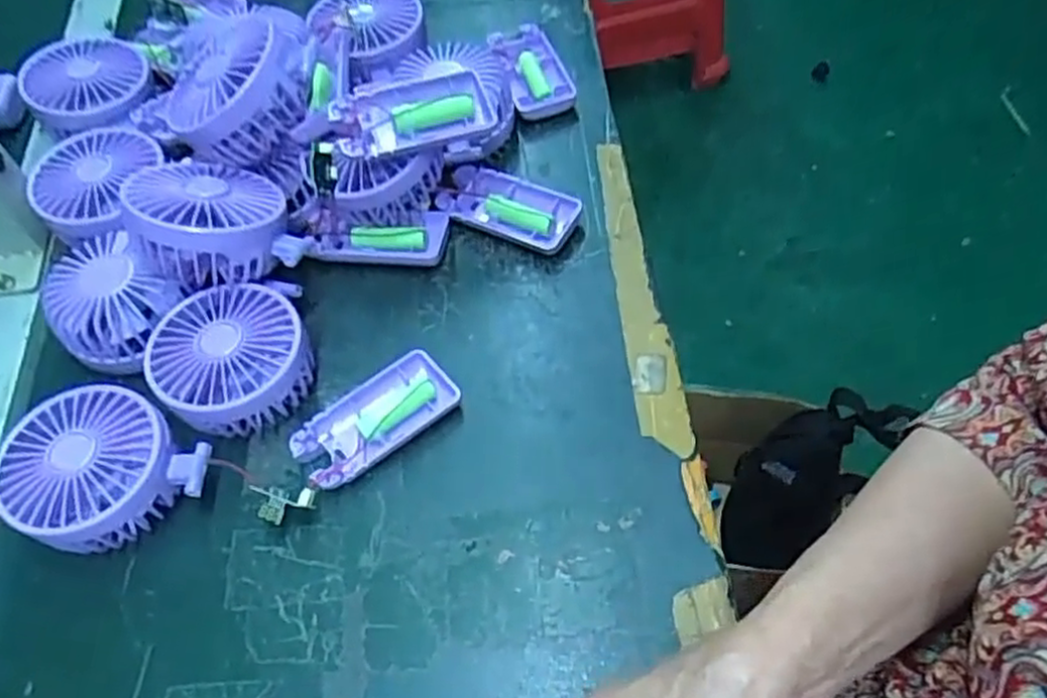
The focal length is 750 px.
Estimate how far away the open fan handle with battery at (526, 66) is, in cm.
55.4
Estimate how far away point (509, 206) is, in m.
0.485
